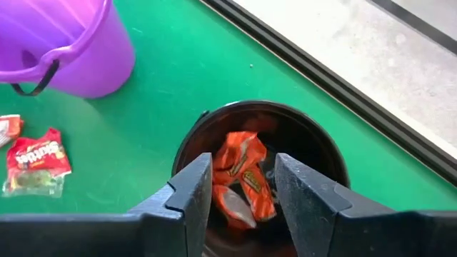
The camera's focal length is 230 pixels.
Query: The gripper must shift which way to line up with the black cup at <328, 160>, left or right?
Result: Right.
Query: How much more must the gripper move forward for its fingers to be level with the black cup at <328, 160>?
Result: Roughly 87 millimetres.
